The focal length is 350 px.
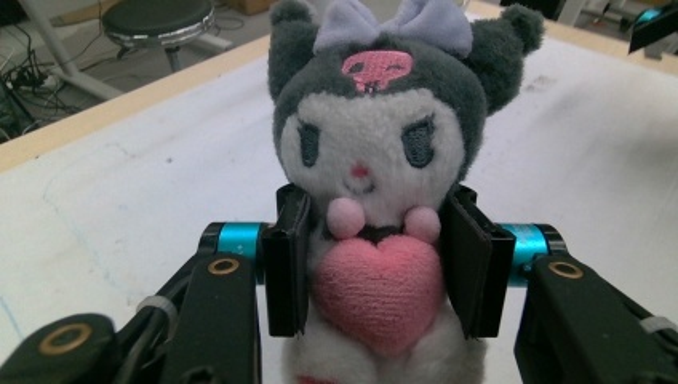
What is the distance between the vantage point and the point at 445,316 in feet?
0.275

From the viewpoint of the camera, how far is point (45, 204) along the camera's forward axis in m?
0.280

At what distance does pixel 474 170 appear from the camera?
0.315 meters

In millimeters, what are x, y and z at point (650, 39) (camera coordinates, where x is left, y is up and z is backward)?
(-266, 131, -295)

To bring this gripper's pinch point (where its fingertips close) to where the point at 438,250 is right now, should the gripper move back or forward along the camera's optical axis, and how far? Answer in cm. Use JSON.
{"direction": "back", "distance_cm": 2.3}

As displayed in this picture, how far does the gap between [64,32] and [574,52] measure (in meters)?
2.302

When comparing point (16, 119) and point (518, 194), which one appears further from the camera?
point (16, 119)

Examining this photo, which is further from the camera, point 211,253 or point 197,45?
point 197,45

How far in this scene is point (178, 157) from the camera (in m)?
0.319

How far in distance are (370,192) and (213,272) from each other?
0.040m

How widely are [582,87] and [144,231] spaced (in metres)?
0.494

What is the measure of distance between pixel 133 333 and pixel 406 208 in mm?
63

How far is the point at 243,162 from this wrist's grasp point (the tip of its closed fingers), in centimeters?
22.8

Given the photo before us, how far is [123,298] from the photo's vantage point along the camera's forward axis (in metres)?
0.229

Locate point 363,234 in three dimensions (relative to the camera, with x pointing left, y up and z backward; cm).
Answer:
(-0.6, -1.1, -8.7)

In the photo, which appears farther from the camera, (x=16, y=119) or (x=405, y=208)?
(x=16, y=119)

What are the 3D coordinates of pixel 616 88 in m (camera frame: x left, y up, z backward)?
(-0.333, 0.124, -0.414)

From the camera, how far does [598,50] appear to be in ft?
1.688

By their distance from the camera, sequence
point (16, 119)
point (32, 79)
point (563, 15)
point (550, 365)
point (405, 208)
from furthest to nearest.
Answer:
point (563, 15)
point (32, 79)
point (16, 119)
point (405, 208)
point (550, 365)

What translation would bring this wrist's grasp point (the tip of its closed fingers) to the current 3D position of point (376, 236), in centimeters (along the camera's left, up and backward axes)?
(0.0, -0.4, 2.6)

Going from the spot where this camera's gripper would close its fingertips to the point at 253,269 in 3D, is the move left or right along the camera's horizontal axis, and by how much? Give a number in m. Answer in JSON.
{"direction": "left", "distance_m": 0.027}

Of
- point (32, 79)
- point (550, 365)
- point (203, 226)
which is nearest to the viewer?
point (550, 365)

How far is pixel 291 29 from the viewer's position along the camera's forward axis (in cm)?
10.1

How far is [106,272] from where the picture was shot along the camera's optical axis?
0.241 m

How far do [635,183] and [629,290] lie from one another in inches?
4.79

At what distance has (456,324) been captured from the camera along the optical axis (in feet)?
0.273

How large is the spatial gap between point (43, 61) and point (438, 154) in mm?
2015
